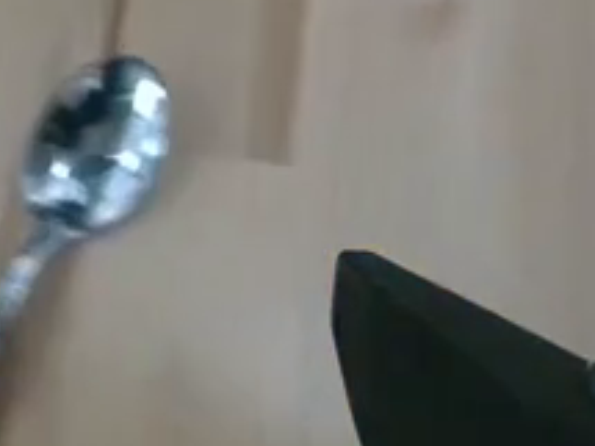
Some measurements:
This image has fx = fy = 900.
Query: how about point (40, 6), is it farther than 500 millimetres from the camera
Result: no
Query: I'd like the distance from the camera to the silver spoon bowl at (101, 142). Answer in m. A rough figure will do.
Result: Close to 0.20 metres.
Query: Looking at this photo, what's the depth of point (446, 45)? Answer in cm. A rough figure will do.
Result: Estimated at 23 centimetres.
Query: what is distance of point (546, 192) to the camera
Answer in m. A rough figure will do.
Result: Approximately 0.22 metres.
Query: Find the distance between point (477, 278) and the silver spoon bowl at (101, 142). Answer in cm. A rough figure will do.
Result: roughly 9 centimetres
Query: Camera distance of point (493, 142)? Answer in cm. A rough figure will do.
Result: Close to 22 centimetres.
